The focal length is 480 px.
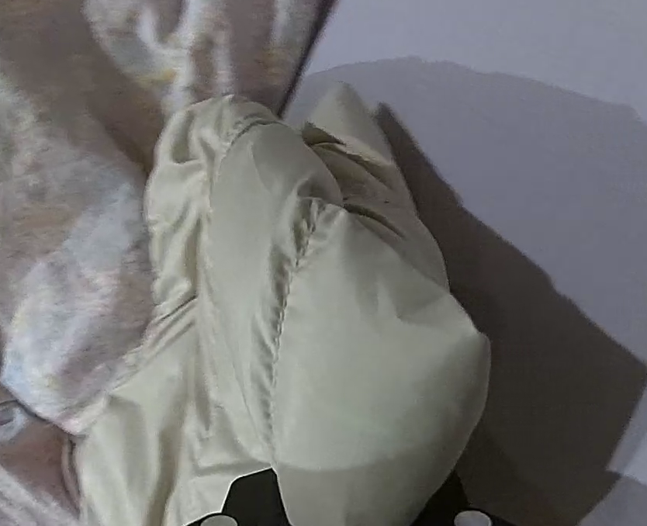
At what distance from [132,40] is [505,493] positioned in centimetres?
29.2

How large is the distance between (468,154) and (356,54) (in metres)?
0.098

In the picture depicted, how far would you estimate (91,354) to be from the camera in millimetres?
314

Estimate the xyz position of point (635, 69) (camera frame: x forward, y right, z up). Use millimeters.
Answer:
(124, 101, 67)

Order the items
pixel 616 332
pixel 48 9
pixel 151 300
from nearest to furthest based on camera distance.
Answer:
pixel 616 332 → pixel 48 9 → pixel 151 300

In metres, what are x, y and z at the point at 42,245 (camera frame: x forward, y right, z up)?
(0.280, -0.187, 0.016)

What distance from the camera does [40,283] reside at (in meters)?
0.293

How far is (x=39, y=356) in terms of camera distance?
12.31 inches

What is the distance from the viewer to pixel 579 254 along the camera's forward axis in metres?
0.141

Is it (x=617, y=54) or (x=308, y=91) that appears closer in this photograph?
(x=617, y=54)

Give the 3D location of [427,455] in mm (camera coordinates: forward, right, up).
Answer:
(77, 18, -33)

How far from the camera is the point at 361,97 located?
232mm

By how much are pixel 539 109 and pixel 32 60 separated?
25.6 centimetres

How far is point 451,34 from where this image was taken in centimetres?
18.8

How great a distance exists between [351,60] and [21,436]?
419 millimetres

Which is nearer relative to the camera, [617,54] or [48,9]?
[617,54]

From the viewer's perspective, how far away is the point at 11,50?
0.208 metres

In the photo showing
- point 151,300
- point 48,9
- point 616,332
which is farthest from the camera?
point 151,300

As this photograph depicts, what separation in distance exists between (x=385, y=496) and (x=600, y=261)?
0.349ft

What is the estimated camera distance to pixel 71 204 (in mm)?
266

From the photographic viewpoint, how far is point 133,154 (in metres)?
0.274

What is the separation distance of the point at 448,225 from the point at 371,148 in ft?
0.143

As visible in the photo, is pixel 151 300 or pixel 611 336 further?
pixel 151 300
